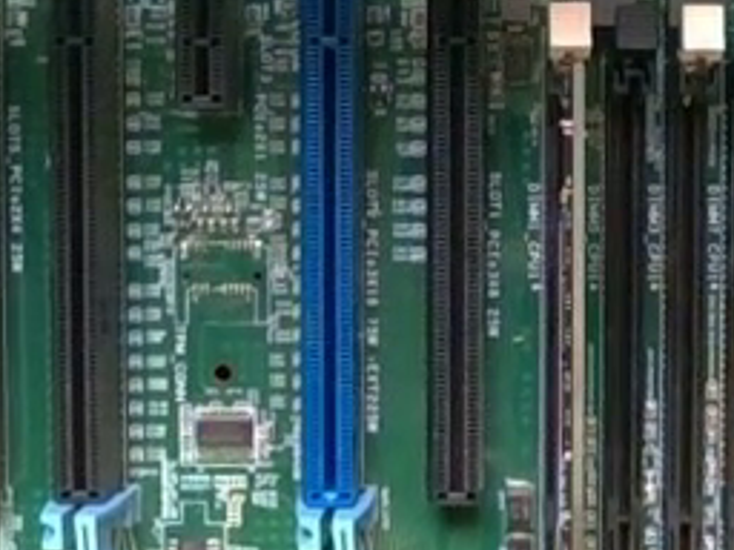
The estimated depth of the white clip located at (569,30) from the camera is 16.9 cm.
The segment joining the white clip located at (569,30) and the spot at (537,359) has a length of 5.7 cm.
The z-distance from the camera to the spot at (113,468) is 19.7 cm.
The spot at (90,333) lies at a distance from the spot at (506,67) of about 8.3 cm.
